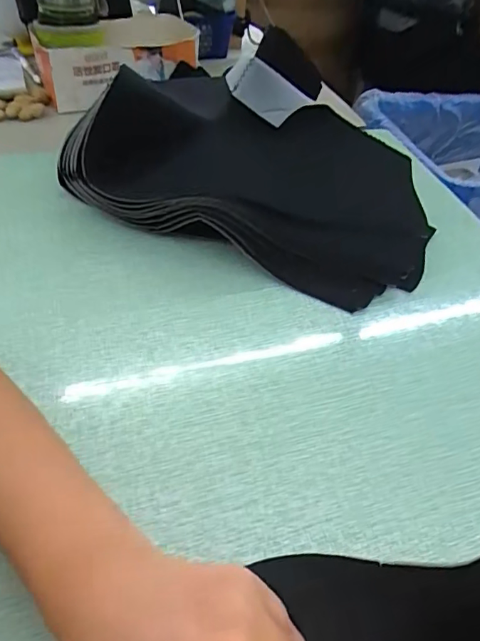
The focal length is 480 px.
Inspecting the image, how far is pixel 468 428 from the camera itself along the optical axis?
0.344 meters

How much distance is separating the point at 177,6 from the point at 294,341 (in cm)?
52.4

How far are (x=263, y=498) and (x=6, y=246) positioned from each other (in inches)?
12.41

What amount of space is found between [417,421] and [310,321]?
111mm

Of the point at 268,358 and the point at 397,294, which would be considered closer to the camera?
the point at 268,358

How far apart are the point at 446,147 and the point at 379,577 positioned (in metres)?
1.248

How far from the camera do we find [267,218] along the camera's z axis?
41.5cm

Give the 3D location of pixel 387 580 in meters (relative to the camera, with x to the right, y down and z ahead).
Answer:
(0.064, 0.113, 0.207)

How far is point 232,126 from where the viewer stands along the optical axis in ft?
1.464

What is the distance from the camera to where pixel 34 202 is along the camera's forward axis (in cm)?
47.2

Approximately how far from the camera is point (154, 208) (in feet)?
1.348

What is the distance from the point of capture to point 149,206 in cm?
41.1

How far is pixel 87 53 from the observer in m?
0.560

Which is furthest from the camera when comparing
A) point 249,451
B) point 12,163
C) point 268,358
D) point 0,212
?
point 12,163

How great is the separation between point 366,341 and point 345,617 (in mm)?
220

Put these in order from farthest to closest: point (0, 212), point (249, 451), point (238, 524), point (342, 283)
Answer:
1. point (0, 212)
2. point (342, 283)
3. point (249, 451)
4. point (238, 524)

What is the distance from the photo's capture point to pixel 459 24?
1279 mm

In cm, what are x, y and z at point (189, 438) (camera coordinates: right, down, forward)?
(-3.4, 7.8, 31.8)

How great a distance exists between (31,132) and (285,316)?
41.9cm

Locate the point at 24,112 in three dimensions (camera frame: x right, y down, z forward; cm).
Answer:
(-26.1, -25.2, 58.4)

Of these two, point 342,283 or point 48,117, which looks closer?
point 342,283

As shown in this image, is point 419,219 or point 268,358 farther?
point 419,219

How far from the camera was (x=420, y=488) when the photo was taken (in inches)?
12.19
